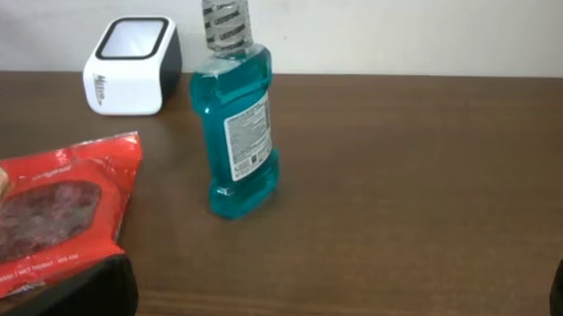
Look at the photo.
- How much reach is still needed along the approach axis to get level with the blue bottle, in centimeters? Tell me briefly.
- About 21.4 centimeters along the axis.
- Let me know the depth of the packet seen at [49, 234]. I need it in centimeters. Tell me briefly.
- The packet seen at [49, 234] sits about 30.0 centimeters away.
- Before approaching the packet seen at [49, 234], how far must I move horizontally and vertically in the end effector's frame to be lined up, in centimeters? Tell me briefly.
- Move the gripper 20.7 centimeters left and 12.6 centimeters down.
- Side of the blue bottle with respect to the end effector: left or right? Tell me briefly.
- My answer: left.
